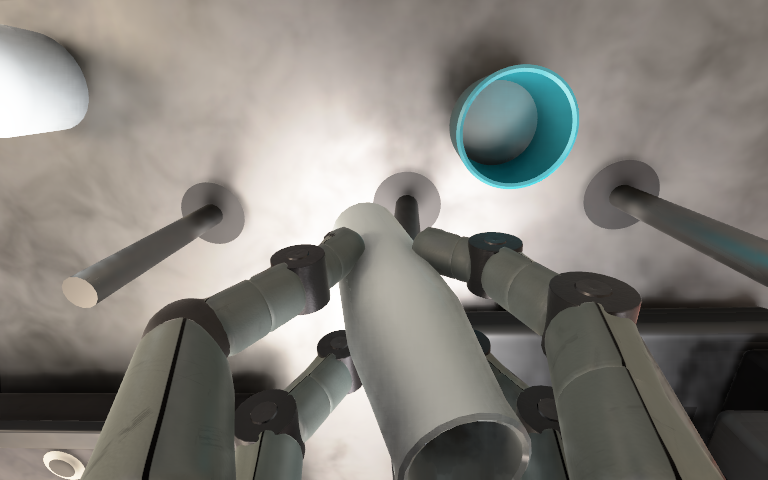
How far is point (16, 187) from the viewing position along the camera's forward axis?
1.080 feet

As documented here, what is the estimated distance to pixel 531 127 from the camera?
274 millimetres

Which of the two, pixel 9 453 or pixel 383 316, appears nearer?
pixel 383 316

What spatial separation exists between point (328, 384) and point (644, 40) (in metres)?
0.316

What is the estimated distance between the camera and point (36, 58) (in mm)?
251

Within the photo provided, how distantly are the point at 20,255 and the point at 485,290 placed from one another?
0.480 metres

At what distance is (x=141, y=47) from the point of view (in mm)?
276

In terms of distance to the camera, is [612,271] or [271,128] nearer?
[271,128]

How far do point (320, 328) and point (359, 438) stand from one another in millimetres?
166

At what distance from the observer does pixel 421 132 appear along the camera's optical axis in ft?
0.939

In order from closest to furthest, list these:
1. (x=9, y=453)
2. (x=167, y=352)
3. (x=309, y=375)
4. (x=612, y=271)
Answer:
(x=167, y=352) → (x=309, y=375) → (x=612, y=271) → (x=9, y=453)

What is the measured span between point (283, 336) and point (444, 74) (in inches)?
11.81

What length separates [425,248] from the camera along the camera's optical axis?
0.116 metres

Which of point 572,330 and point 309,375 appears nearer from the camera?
point 572,330

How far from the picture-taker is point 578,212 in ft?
0.993

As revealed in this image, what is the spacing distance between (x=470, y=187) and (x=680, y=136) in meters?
0.166

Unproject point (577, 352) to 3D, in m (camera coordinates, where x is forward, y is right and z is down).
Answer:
(0.061, 0.034, 0.020)

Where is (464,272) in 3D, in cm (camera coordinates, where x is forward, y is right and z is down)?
(10.8, 2.5, 1.0)

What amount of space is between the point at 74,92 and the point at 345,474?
502 millimetres

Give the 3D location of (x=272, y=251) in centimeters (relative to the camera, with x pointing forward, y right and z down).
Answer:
(33.7, -10.9, 1.1)

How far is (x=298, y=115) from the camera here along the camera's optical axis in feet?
0.943

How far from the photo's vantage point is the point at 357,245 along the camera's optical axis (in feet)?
0.389

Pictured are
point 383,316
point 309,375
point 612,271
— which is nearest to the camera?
point 383,316
